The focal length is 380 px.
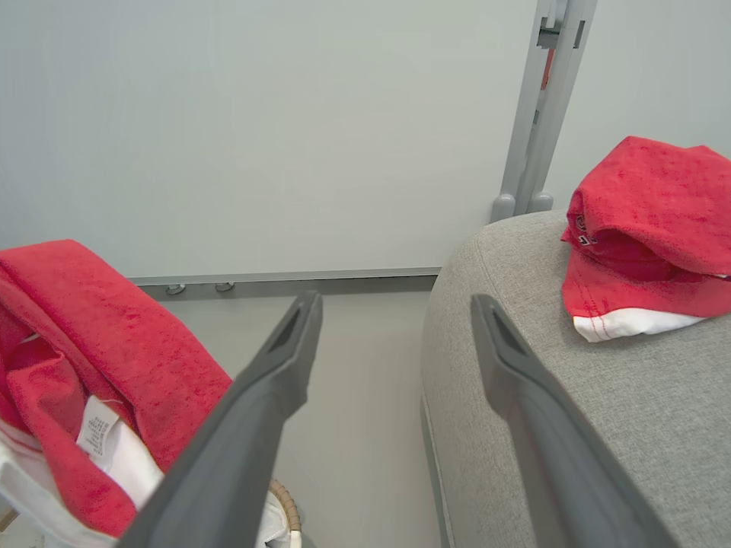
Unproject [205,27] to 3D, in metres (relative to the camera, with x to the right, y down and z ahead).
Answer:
(-0.213, -0.330, 0.496)

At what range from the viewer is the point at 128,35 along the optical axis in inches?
19.58

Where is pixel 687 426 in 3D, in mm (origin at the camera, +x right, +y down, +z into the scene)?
(175, 83, 189)

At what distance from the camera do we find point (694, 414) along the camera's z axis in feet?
0.633

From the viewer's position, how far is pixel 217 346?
2.328 ft

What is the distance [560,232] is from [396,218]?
1.200 feet

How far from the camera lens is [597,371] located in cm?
23.0

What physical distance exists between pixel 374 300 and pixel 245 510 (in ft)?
2.406

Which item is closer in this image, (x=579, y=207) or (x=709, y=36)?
(x=579, y=207)

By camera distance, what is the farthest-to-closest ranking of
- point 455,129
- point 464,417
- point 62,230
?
point 62,230 > point 455,129 > point 464,417

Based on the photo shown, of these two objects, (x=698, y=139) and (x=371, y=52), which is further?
(x=698, y=139)

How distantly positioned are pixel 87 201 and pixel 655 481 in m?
0.811

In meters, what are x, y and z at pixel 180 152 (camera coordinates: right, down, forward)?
(-0.293, -0.193, 0.600)

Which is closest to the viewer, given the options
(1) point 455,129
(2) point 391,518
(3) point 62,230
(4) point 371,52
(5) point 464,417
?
(5) point 464,417

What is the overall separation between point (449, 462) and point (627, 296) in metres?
0.212

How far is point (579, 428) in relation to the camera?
0.064 metres

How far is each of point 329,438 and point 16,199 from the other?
66.5cm

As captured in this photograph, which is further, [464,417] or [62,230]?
[62,230]

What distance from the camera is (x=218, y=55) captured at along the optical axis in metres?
0.517

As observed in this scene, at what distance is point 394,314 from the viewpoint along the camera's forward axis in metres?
0.758

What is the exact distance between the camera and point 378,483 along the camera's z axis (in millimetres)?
502

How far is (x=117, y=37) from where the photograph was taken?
0.498 m

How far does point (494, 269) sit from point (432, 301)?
110 mm
